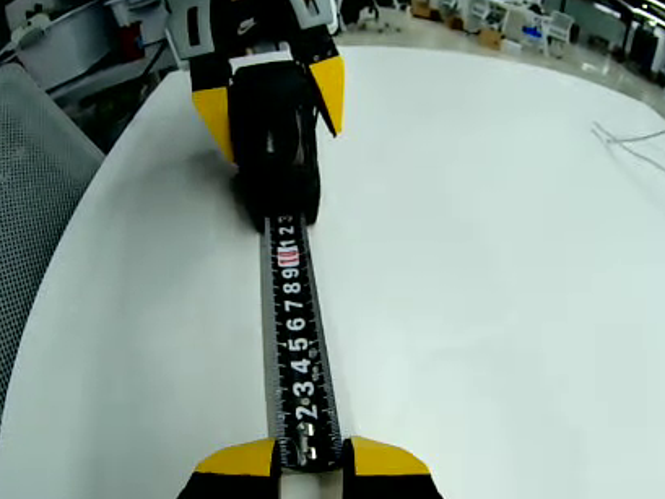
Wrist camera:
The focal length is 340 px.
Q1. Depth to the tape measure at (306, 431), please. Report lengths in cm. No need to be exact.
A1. 12

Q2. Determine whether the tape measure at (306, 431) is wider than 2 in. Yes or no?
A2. No.

